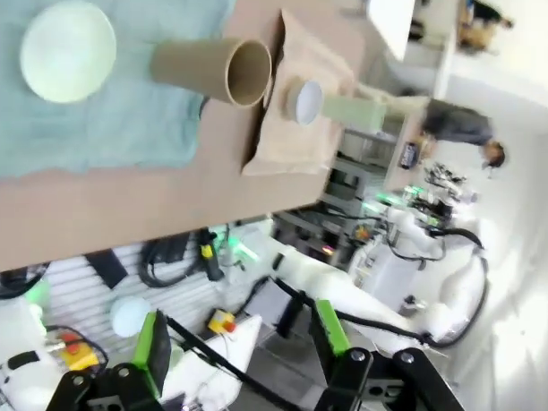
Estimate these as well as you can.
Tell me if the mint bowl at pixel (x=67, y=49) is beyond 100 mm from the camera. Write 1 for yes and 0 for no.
1
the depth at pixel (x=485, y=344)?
I'd say 3339 mm.
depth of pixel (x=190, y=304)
Pixel (x=190, y=304) sits about 986 mm away.
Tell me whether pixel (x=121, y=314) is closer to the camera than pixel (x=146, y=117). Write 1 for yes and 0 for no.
0
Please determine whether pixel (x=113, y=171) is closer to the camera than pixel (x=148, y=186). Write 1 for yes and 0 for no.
1
